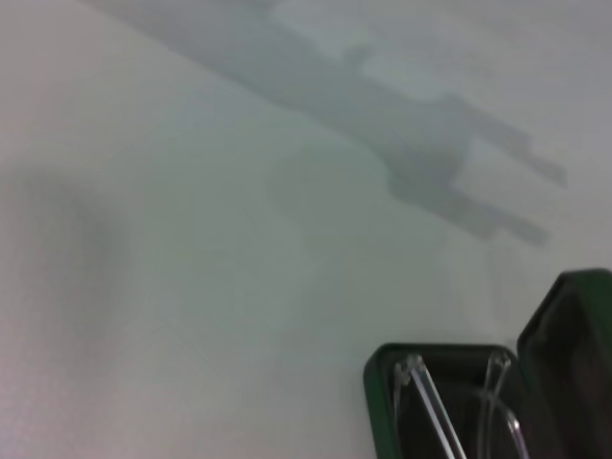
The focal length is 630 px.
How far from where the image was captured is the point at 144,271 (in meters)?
0.258

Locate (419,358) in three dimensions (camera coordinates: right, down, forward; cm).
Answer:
(4.5, 5.1, 25.0)

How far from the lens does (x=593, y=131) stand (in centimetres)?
41.5

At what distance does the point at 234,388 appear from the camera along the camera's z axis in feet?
0.793

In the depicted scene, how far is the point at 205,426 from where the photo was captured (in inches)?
9.09

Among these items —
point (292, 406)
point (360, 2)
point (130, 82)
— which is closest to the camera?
point (292, 406)

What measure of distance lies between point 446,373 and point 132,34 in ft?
0.771

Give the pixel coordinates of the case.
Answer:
(375, 402)

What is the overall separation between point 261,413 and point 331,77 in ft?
0.671

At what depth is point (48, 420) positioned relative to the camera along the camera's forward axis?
215 millimetres

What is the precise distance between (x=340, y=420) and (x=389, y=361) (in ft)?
0.098

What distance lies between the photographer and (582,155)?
1.297ft

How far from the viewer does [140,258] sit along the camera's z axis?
0.261 meters

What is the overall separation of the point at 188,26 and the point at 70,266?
168mm

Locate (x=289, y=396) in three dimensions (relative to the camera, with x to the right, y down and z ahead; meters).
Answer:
(-0.007, 0.066, 0.247)

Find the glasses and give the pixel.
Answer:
(433, 419)

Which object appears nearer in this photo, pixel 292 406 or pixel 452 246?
pixel 292 406

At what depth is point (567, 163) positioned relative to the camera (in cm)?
38.6

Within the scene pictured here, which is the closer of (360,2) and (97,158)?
(97,158)
